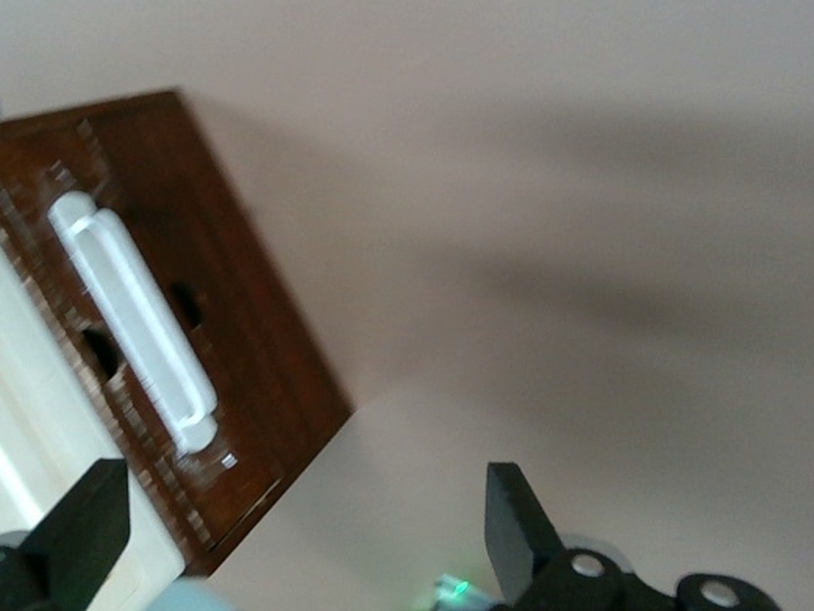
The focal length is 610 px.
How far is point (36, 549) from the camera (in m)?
0.111
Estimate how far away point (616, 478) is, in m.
0.478
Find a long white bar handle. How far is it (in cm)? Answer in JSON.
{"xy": [133, 321], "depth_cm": 43.0}
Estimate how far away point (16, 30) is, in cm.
64.2
